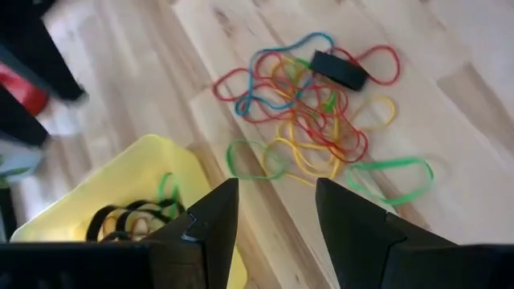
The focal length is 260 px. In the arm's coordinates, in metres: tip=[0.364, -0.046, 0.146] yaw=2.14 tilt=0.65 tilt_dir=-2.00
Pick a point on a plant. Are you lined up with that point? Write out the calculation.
Plant: pixel (14, 172)
Going straight down, the gripper lands at: (332, 192)
Error right in the picture: about -0.421 m
Error up in the picture: about 0.031 m
Picture right, in the arm's axes = (cos(yaw), sin(yaw)) = (cos(2.14), sin(2.14)) = (-0.539, 0.842)
Picture up, in the arm's axes = (-sin(yaw), cos(yaw)) = (-0.842, -0.539)
Move = error right * picture right + error up * picture up = -0.421 * (-0.539, 0.842) + 0.031 * (-0.842, -0.539) = (0.201, -0.371) m
Goal = tip + move = (0.364, -0.046) + (0.201, -0.371) = (0.565, -0.417) m
Distance to move = sqrt(0.201^2 + (-0.371)^2) = 0.422 m
Lined up (within 0.02 m)? 0.422 >= 0.02, so no
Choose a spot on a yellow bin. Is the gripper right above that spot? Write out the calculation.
Yellow bin: pixel (124, 181)
Going straight down, the gripper lands at: (332, 192)
Error right in the picture: about -0.252 m
Error up in the picture: about 0.016 m
Picture right, in the arm's axes = (cos(yaw), sin(yaw)) = (cos(2.14), sin(2.14)) = (-0.539, 0.842)
Picture up, in the arm's axes = (-sin(yaw), cos(yaw)) = (-0.842, -0.539)
Move = error right * picture right + error up * picture up = -0.252 * (-0.539, 0.842) + 0.016 * (-0.842, -0.539) = (0.122, -0.221) m
Goal = tip + move = (0.364, -0.046) + (0.122, -0.221) = (0.486, -0.267) m
Distance to move = sqrt(0.122^2 + (-0.221)^2) = 0.252 m
Lined up (within 0.02 m)? 0.252 >= 0.02, so no
